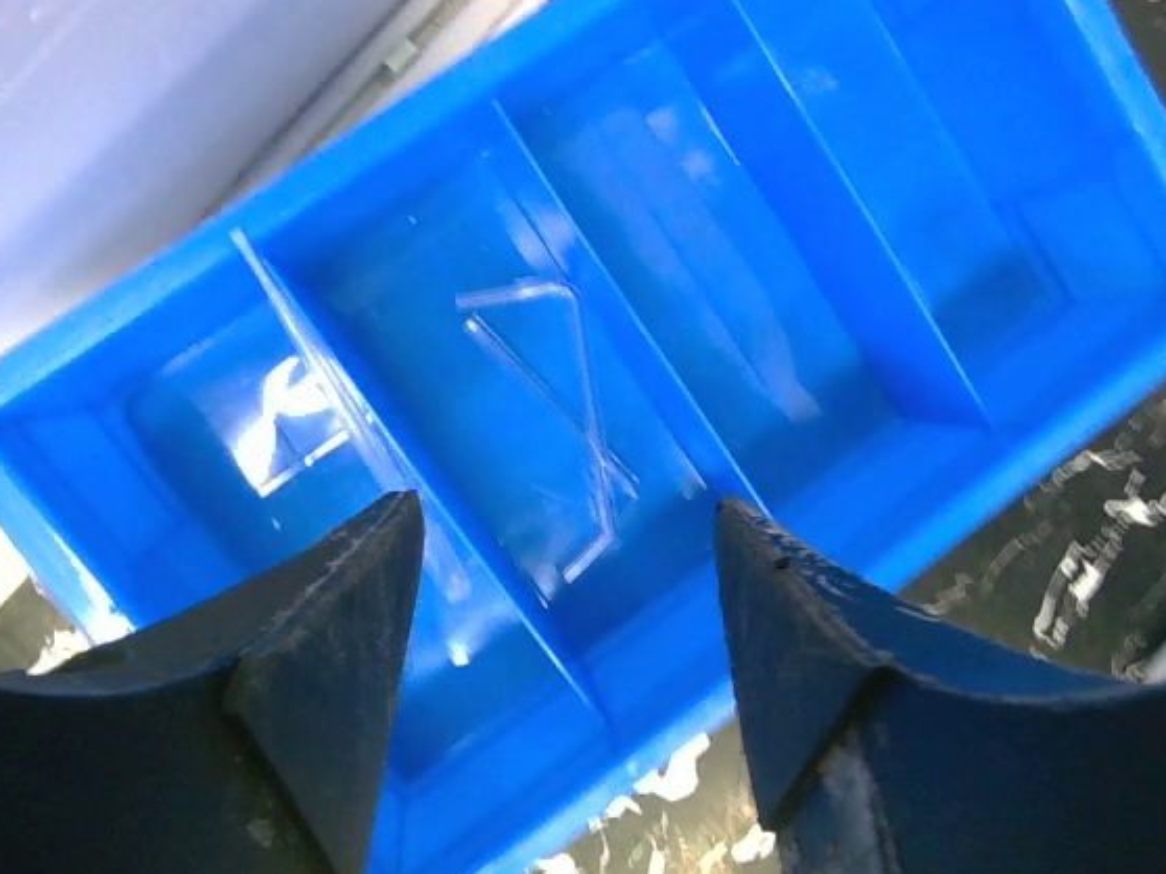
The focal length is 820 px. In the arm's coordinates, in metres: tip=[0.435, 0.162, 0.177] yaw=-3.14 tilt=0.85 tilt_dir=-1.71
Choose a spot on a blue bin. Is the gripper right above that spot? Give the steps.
Blue bin: at (820, 220)
Where the gripper would land: (502, 446)
Gap right in the picture ≈ 0.109 m
Gap up in the picture ≈ 0.084 m
Picture right, in the arm's axes = (cos(yaw), sin(yaw)) = (cos(-3.14), sin(-3.14)) = (-1.000, -0.002)
Picture up, in the arm's axes = (-sin(yaw), cos(yaw)) = (0.002, -1.000)
Move = gap right × picture right + gap up × picture up = 0.109 × (-1.000, -0.002) + 0.084 × (0.002, -1.000) = (-0.109, -0.084) m
Target = tip + move = (0.435, 0.162) + (-0.109, -0.084) = (0.326, 0.078) m
Distance to move = √((-0.109)² + (-0.084)²) = 0.138 m
Lined up (within 0.02 m)? 0.138 ≥ 0.02, so no
